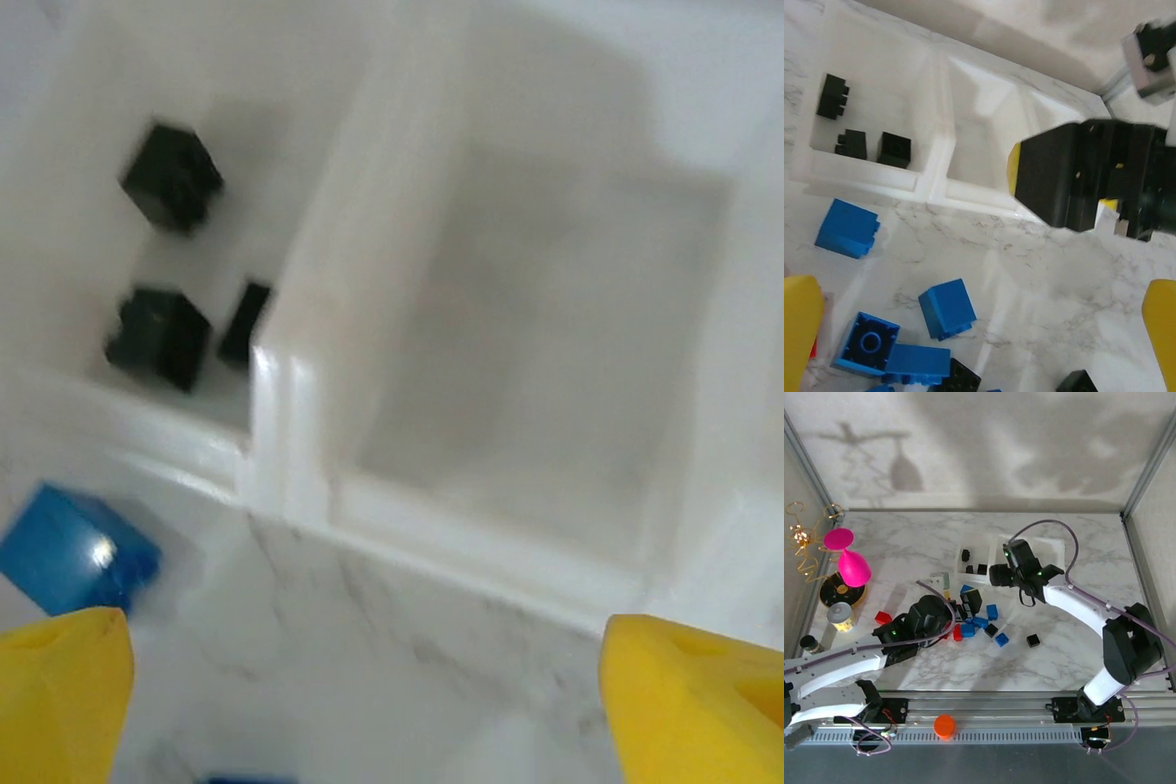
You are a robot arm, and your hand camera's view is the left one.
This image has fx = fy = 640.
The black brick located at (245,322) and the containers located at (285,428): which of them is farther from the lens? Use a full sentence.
Of the pair the black brick located at (245,322) and the containers located at (285,428), the one farther out is the black brick.
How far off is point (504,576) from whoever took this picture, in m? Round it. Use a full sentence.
The camera sees point (504,576) at a depth of 0.19 m.
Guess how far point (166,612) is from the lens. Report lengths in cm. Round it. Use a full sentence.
The depth of point (166,612) is 23 cm.
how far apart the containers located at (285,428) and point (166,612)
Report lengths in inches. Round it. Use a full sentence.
The segment joining the containers located at (285,428) and point (166,612) has a length of 4 in.
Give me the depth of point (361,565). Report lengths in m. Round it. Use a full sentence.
Point (361,565) lies at roughly 0.23 m from the camera.
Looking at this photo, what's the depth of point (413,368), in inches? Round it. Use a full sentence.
The camera is separated from point (413,368) by 10 in.
